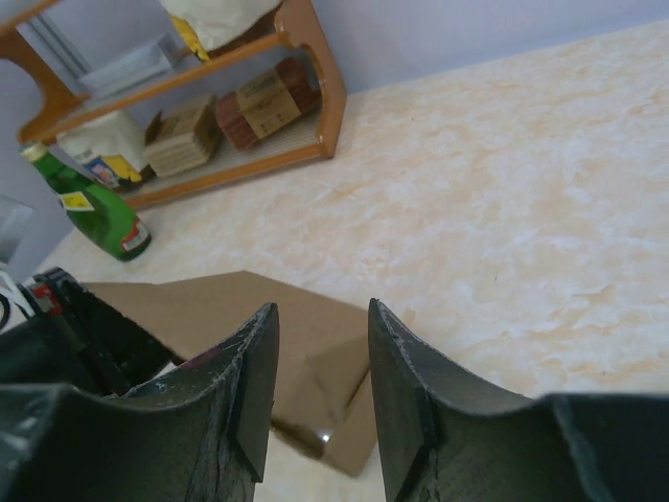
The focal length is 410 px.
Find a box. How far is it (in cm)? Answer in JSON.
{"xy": [182, 140], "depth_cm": 64.3}
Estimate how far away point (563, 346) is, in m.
0.277
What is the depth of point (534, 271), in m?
0.323
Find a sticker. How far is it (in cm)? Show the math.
Location: (75, 201)
Opposite edges: (61, 201), (89, 201)
Size in pixels = 89 - 61 = 28 px
Real size ~ 3.4 cm
Distance from the camera = focal length * real size / size in pixels = 410 * 3.4 / 28 = 49.8 cm
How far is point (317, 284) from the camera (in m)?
0.409
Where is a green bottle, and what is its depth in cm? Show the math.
Location: (96, 209)
Opposite edges: (69, 216), (96, 184)
Size in pixels = sqrt((96 - 69)**2 + (216 - 184)**2) = 42 px
Real size ~ 5.3 cm
Distance from the camera = focal length * real size / size in pixels = 410 * 5.3 / 42 = 51.7 cm
